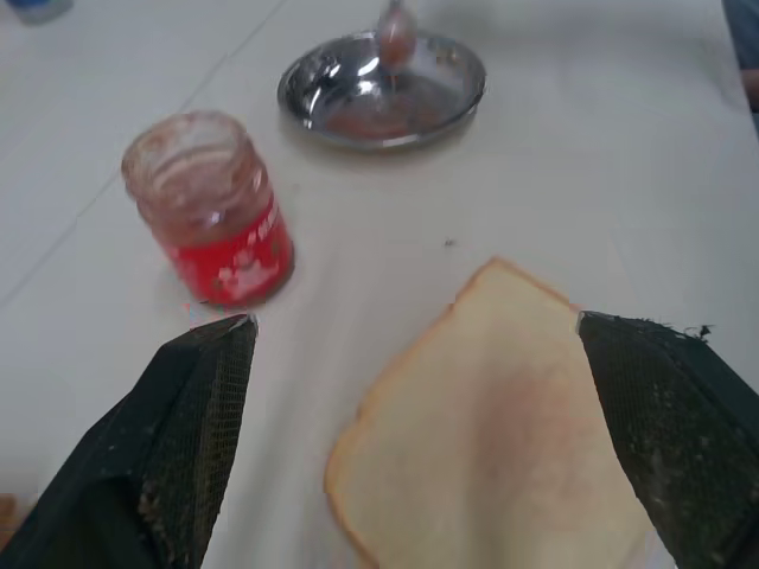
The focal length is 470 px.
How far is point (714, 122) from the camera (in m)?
0.299
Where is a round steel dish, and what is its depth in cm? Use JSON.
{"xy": [338, 91], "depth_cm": 34.5}
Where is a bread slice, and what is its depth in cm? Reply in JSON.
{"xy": [476, 459], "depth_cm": 17.1}
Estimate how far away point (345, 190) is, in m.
0.285
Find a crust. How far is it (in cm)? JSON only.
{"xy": [383, 382], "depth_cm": 19.1}
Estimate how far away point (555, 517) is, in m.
0.158
